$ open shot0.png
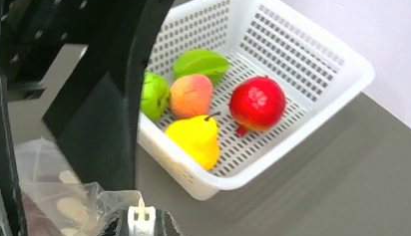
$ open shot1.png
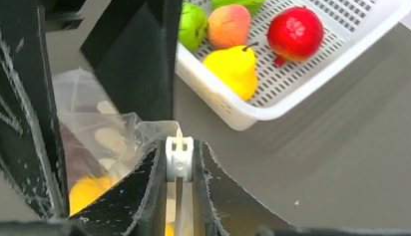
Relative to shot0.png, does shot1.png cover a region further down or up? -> Down
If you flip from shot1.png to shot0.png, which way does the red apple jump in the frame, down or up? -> Down
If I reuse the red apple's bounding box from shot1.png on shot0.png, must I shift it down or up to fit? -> Down
